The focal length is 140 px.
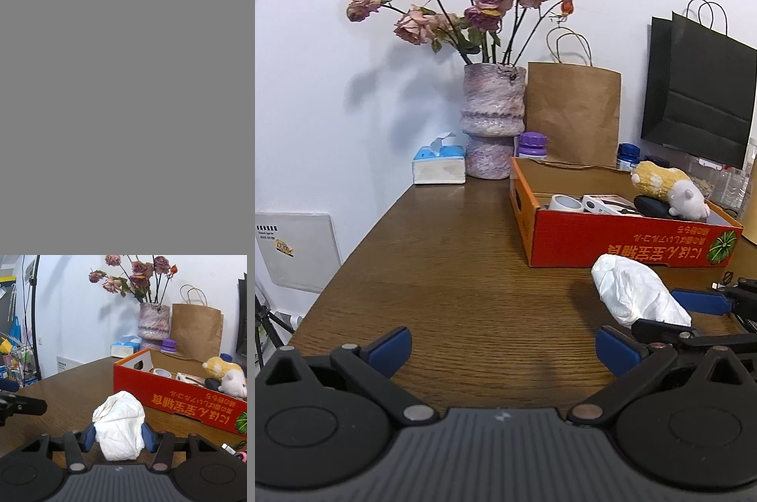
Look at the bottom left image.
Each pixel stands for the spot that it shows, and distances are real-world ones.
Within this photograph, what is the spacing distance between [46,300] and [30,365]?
77.3 centimetres

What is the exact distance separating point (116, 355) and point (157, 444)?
52.7cm

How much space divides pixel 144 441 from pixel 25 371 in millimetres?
1757

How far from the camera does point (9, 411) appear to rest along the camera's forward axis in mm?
89

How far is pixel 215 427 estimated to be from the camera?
21.2cm

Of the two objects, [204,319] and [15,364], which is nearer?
[204,319]

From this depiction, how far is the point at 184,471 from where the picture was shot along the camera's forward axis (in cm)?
4.7

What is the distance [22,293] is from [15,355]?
3.215ft

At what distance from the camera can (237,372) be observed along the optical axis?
0.227 meters

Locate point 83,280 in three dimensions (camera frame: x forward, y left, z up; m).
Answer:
(0.767, 0.263, 0.680)

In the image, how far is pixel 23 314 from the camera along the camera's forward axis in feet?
4.886

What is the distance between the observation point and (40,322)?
122.3 centimetres

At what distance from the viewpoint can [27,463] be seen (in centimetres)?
4.5

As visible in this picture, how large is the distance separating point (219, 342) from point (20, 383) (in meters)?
1.934

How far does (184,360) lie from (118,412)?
1.158 ft

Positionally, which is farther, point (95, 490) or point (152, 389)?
point (152, 389)

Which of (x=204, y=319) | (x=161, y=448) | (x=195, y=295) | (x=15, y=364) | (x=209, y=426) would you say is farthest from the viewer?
(x=15, y=364)

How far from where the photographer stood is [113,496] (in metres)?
0.036

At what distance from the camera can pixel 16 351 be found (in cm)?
125.1

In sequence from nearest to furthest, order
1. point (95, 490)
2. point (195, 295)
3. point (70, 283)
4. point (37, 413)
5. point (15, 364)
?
1. point (95, 490)
2. point (37, 413)
3. point (195, 295)
4. point (70, 283)
5. point (15, 364)

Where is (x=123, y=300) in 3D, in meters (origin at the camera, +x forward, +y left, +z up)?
(0.673, 0.000, 0.422)

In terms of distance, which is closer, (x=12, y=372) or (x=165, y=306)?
(x=165, y=306)

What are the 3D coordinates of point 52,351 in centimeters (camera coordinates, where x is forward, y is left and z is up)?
(121.2, 66.6, 27.1)
